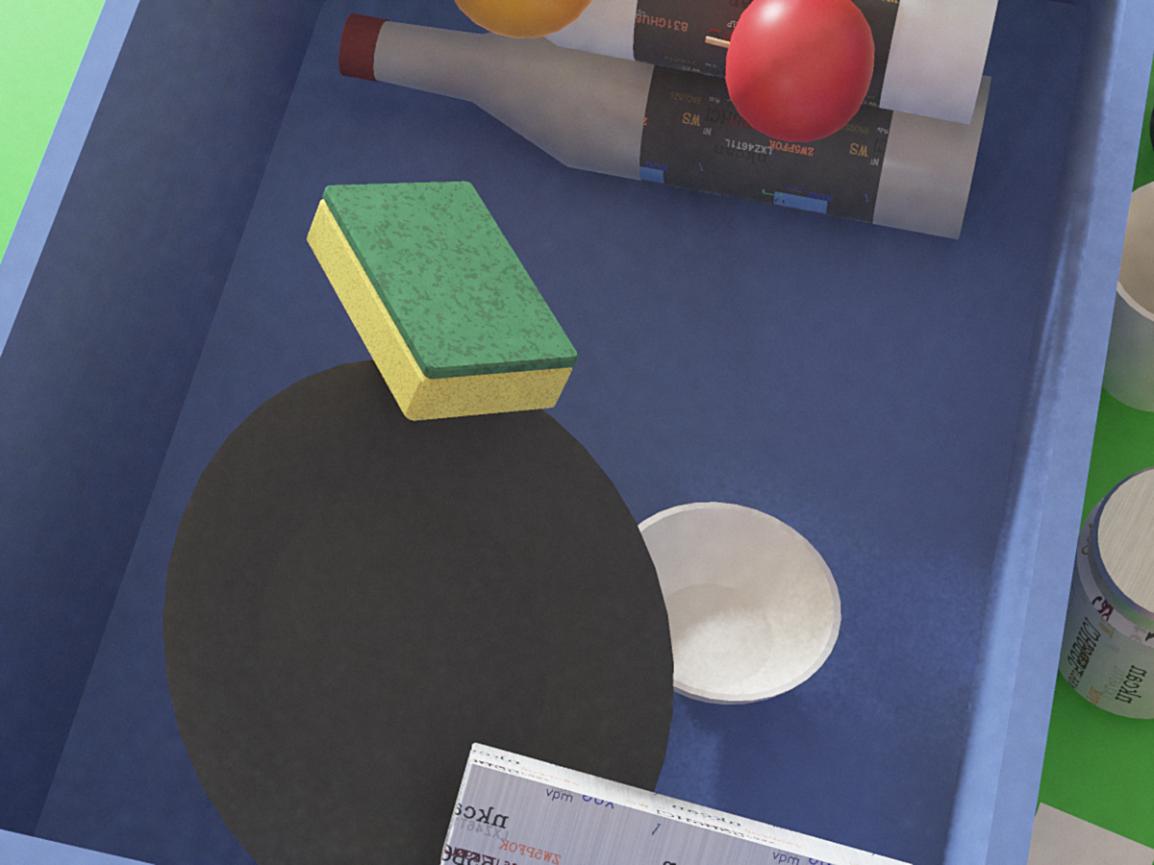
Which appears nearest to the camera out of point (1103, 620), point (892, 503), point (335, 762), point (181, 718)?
point (181, 718)

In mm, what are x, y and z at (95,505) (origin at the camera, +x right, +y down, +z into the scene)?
(-202, 30, 994)

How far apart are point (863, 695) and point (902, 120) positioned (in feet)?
0.845

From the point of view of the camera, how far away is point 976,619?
1.033m

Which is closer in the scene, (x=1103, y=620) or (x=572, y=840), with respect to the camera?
(x=572, y=840)

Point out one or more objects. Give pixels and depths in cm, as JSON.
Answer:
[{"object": "plate", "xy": [404, 620], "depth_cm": 90.8}, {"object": "bowl", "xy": [740, 601], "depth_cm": 101.0}]

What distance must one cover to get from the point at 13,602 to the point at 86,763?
0.121m

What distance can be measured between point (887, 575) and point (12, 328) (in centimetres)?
40.0

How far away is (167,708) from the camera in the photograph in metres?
1.023

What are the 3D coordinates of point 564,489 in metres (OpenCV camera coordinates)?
(-0.005, 0.023, 0.949)

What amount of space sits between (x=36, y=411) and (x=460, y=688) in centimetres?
19.3

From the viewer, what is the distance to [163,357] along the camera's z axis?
1.045 meters

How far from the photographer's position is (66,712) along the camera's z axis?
101.1 cm

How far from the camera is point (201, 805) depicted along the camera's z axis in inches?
39.50

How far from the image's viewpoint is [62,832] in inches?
39.34

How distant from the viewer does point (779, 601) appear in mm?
1007

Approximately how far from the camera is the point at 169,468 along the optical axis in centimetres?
107.5

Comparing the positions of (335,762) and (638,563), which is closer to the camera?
(335,762)
